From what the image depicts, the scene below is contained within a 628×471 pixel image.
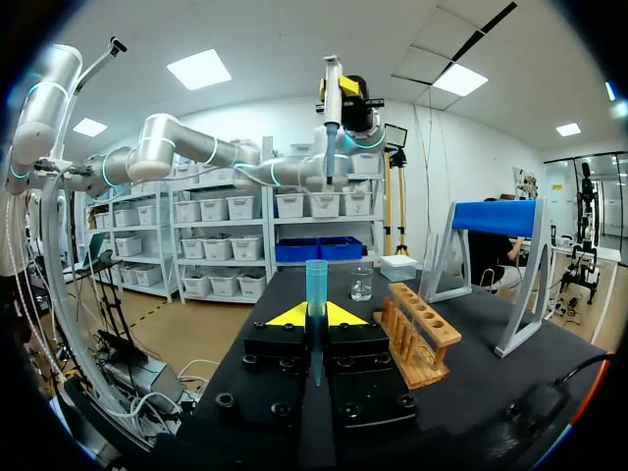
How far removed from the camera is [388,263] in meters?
0.709

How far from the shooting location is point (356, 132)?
0.433m

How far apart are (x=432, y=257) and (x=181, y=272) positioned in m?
2.688

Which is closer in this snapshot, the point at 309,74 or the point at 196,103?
the point at 309,74

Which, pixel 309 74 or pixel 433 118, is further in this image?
pixel 433 118

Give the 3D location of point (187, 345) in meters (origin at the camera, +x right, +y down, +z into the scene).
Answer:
(-1.065, 0.955, 1.246)

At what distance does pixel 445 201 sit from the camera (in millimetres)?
2565

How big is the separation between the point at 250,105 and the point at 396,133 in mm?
1958

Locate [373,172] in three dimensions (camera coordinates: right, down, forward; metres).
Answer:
(0.561, -0.579, 1.998)

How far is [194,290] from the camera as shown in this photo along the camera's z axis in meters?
1.979

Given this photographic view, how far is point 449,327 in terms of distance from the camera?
0.737 ft

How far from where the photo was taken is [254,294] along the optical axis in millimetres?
2078

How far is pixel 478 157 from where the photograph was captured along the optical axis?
255.4cm

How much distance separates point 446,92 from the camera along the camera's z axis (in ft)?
6.417

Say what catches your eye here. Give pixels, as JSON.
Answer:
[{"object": "rack", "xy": [422, 329]}]

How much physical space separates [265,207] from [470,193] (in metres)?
2.995

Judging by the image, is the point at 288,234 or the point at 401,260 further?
the point at 288,234

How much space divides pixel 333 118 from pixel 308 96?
271.2cm
